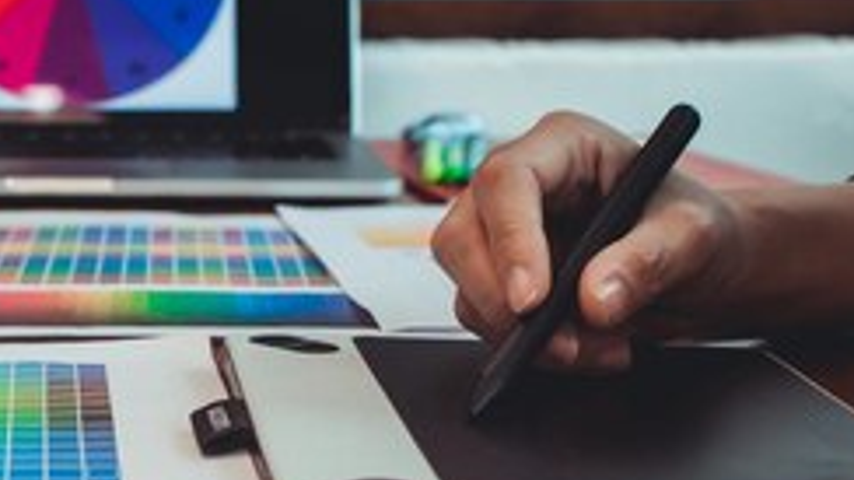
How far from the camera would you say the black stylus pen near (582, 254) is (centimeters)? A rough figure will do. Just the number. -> 92
